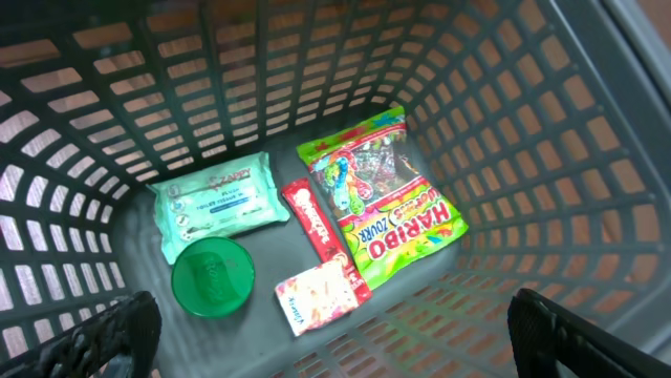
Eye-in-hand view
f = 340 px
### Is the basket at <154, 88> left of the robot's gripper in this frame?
yes

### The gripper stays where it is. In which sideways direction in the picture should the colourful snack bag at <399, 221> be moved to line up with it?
left

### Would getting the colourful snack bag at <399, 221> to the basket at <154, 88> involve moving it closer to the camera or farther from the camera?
closer

